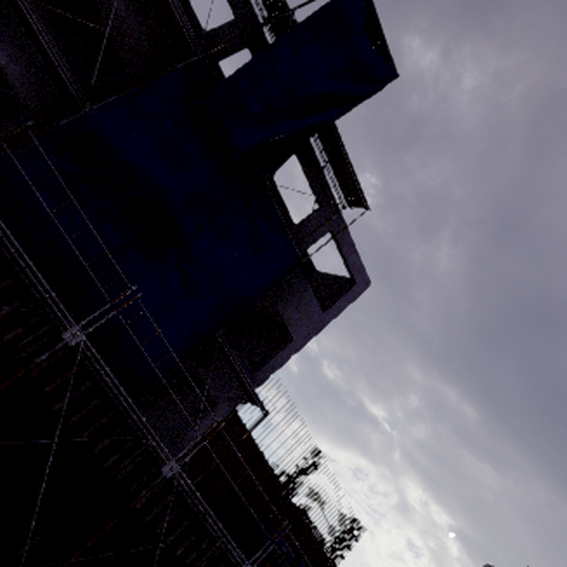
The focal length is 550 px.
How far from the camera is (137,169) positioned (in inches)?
654

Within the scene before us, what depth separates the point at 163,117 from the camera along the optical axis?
1684 cm

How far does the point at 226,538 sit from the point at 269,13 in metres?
17.3

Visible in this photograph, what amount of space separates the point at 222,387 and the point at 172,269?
594cm

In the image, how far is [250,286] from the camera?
19545 millimetres

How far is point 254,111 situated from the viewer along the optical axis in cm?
1815

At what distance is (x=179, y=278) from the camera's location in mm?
17944

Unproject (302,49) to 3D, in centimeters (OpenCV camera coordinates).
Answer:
(68, -823, 1899)

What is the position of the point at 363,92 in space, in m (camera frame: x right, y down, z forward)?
(3.09, -7.39, 20.86)

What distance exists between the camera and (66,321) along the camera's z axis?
12343 mm

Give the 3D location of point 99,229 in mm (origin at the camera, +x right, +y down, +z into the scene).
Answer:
(-5270, -1594, 16312)

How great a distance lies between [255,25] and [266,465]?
56.8ft

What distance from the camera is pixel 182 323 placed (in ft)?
60.0

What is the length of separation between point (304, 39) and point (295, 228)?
719 centimetres

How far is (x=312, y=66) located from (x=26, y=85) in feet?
30.2

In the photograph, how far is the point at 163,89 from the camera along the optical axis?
1671cm

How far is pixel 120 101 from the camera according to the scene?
16067 mm

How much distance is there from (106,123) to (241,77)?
4587mm
